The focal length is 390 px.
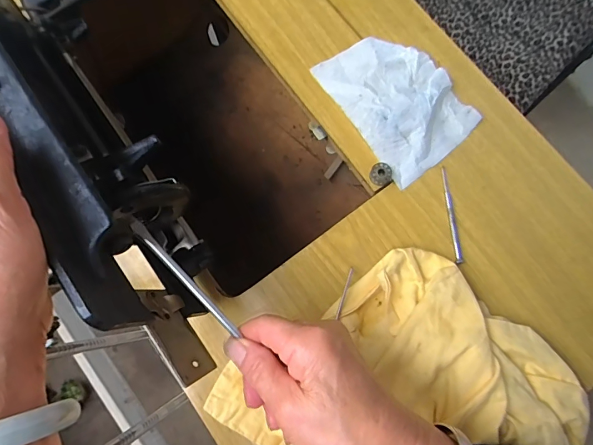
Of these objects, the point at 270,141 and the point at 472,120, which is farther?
the point at 270,141

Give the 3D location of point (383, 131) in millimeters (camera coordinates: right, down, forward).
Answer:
(87, -89, 388)

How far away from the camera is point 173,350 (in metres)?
0.26

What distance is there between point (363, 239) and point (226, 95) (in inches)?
14.99

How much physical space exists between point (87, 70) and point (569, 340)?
0.66m

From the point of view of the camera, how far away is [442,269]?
0.35 metres

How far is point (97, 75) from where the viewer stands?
57.3 cm

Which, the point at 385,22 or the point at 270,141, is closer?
the point at 385,22

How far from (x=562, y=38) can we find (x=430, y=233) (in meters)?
0.64

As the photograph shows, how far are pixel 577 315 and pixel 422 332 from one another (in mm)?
154

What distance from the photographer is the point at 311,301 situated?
1.224 ft

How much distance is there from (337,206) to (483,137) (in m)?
0.23

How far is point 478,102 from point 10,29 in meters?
0.42

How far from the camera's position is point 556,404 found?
32.1 centimetres

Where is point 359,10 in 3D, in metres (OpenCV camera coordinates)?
(0.071, -0.234, 0.436)

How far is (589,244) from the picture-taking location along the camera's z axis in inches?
14.31

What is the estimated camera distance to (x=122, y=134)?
368mm

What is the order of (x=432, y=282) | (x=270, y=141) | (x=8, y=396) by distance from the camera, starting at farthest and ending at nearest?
(x=270, y=141), (x=432, y=282), (x=8, y=396)

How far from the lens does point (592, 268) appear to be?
0.36 m

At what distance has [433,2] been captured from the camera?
79.0 cm

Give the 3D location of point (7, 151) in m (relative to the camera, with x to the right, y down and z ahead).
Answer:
(-0.152, -0.037, 0.214)

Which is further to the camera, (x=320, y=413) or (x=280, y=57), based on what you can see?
(x=280, y=57)

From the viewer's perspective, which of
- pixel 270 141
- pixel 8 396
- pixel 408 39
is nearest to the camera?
pixel 8 396
